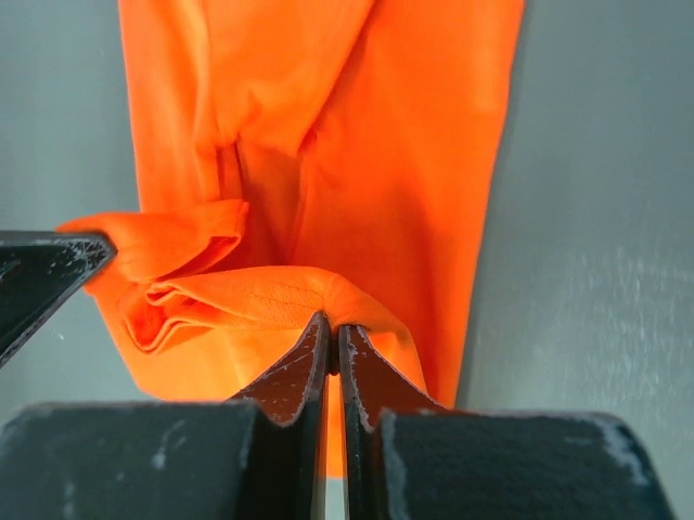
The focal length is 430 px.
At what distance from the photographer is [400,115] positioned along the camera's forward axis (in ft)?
0.662

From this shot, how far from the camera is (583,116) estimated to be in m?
0.183

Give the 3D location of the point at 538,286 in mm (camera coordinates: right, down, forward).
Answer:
(91, 11, 202)

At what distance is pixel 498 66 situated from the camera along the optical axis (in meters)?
0.185

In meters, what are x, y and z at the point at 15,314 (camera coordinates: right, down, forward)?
(-0.138, 0.021, 0.175)

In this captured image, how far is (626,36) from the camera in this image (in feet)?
0.566

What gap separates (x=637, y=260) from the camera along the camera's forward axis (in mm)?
184

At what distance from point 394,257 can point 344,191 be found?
42 millimetres

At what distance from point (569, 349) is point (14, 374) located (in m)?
0.452

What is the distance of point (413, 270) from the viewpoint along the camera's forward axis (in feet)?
0.697

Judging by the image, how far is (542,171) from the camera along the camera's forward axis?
0.193m

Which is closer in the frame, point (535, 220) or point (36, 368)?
point (535, 220)

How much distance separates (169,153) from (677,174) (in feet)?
0.845

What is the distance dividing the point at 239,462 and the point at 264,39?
21.9 cm

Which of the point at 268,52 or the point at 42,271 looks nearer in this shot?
the point at 42,271

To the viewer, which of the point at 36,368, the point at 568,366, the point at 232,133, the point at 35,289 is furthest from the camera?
the point at 36,368

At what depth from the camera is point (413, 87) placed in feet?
0.649
